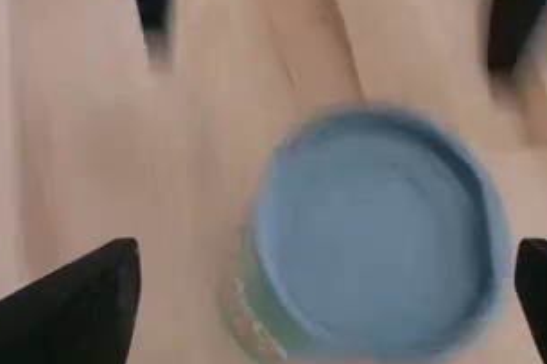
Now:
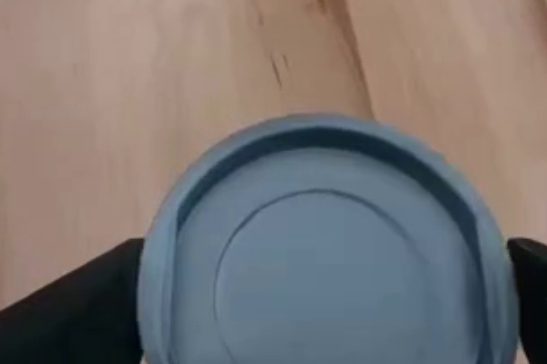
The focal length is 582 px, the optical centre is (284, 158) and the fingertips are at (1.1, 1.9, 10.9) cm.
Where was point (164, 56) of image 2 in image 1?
[190, 58]
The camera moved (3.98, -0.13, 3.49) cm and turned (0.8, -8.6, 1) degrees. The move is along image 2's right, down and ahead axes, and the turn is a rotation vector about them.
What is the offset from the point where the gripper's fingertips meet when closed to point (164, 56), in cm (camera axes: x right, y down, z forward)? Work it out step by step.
In image 1: (190, 58)
Lens distortion: small
Without the rotation = (190, 58) rotated by (-0.8, 8.6, -1) degrees = (277, 68)
Disparity in x = 277 - 164 = 113 px
Pixels from centre = 277 - 284 = -7 px
Depth = (focal length * move right - pixels from centre * move ahead) / disparity = (582 * 3.98 - (-7) * 3.49) / 113 = (2316.36 - (-24.43)) / 113 = 2340.79 / 113 = 20.7 cm
Right of the camera = (x - centre x) * depth / focal length = (164 - 284) * 20.7 / 582 = -4.3 cm
Down from the camera = (y - centre y) * depth / focal length = (56 - 158) * 20.7 / 582 = -3.6 cm
From the fingertips = (right, down, depth) - fingertips = (-4.3, -3.6, 20.7) - (1.1, 1.9, 10.9) = (-5.4, -5.5, 9.8) cm
Would closing now pinch that exact spot? no
